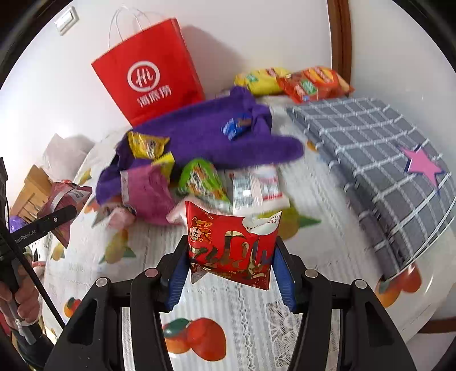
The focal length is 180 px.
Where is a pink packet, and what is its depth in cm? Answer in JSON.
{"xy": [148, 191], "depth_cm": 21.1}
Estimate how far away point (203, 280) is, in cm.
17.4
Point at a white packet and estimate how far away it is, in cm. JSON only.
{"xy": [255, 188], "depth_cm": 21.0}
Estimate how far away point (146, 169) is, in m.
0.219
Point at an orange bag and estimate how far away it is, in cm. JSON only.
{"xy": [313, 84], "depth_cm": 31.7}
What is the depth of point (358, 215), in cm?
16.9
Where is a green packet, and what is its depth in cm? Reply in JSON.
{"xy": [202, 180], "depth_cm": 21.2}
